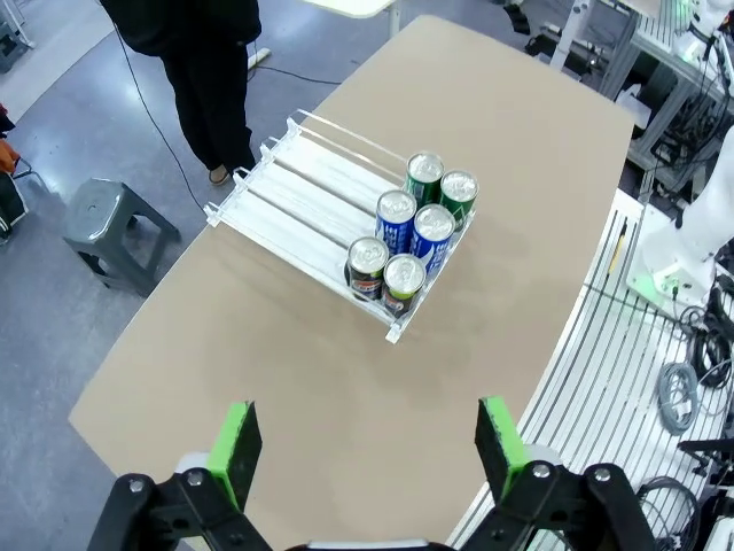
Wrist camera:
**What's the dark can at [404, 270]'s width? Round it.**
Around 0.04 metres, I'd say.

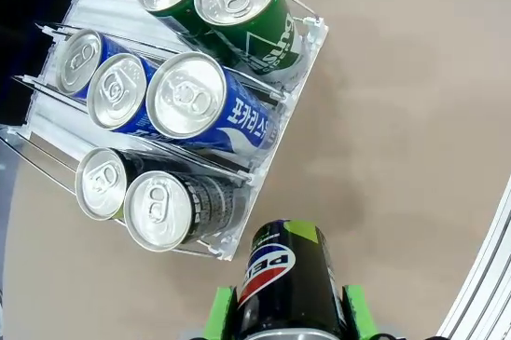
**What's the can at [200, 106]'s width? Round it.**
Around 0.05 metres, I'd say.

